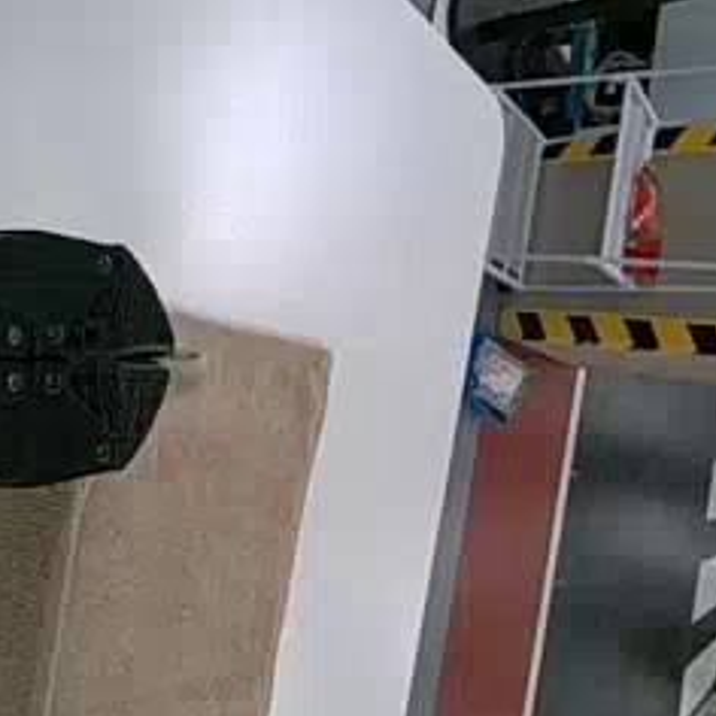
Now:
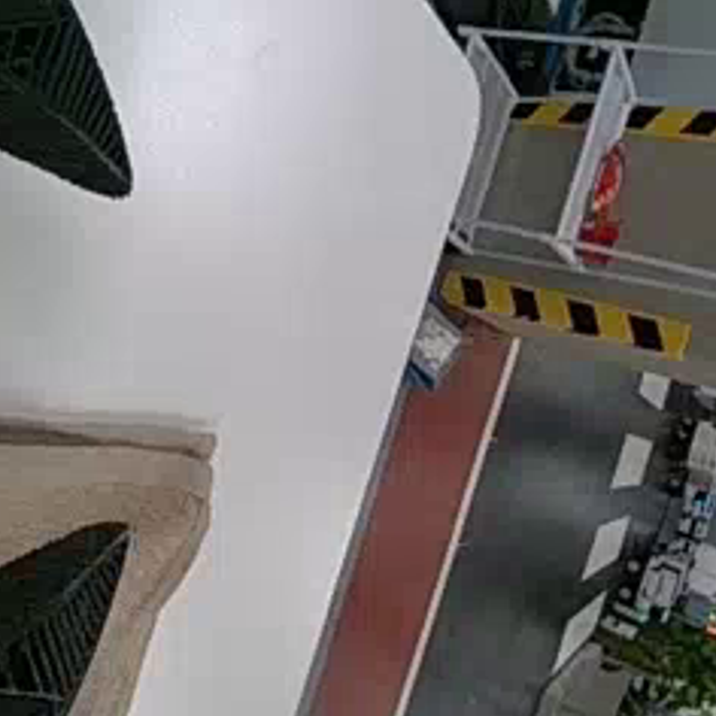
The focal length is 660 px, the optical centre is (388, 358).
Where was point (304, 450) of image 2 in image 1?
[400, 394]
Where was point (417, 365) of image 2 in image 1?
[485, 400]
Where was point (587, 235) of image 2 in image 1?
[630, 251]
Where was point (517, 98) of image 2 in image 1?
[545, 141]
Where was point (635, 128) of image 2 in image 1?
[662, 149]
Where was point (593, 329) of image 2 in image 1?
[653, 343]
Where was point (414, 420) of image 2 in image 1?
[490, 459]
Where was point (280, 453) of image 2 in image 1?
[382, 394]
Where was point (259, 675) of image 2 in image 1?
[385, 591]
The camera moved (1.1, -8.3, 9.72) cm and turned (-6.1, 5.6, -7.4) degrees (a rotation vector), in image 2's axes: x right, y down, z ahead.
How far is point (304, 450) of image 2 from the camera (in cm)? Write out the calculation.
Same point in image 1: (400, 394)
Lens distortion: small
Without the rotation = (400, 394) rotated by (6.1, -5.6, 7.4) degrees = (335, 321)
Shift in y = 321 - 450 = -129 px
Pixels from centre = 321 - 358 = -37 px
Depth = (focal length * move down - pixels from centre * move ahead) / shift = (660 * (-8.3) - (-37) * 9.72) / (-129) = (-5478 - (-359.64)) / (-129) = -5118.36 / (-129) = 39.7 cm
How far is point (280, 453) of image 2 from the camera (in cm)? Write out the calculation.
Same point in image 1: (382, 394)
Lens distortion: small
Without the rotation = (382, 394) rotated by (6.1, -5.6, 7.4) degrees = (317, 319)
Shift in y = 319 - 453 = -134 px
Pixels from centre = 319 - 358 = -39 px
Depth = (focal length * move down - pixels from centre * move ahead) / shift = (660 * (-8.3) - (-39) * 9.72) / (-134) = (-5478 - (-379.08)) / (-134) = -5098.92 / (-134) = 38.1 cm
